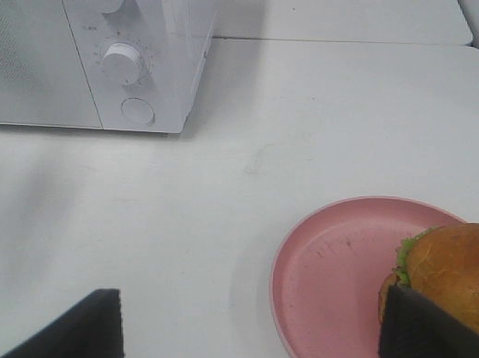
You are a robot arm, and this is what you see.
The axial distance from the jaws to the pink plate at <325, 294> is 24 centimetres.
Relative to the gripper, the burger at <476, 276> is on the right.
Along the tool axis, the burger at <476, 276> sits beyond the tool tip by 16 centimetres.
